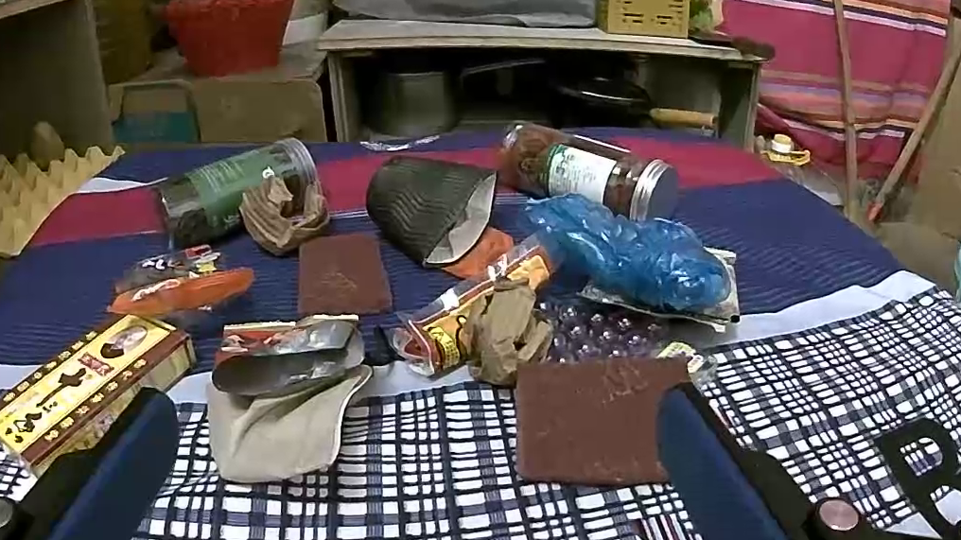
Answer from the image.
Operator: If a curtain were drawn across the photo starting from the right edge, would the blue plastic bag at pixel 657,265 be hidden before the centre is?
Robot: yes
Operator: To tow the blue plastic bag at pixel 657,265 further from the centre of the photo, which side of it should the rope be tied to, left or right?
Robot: right
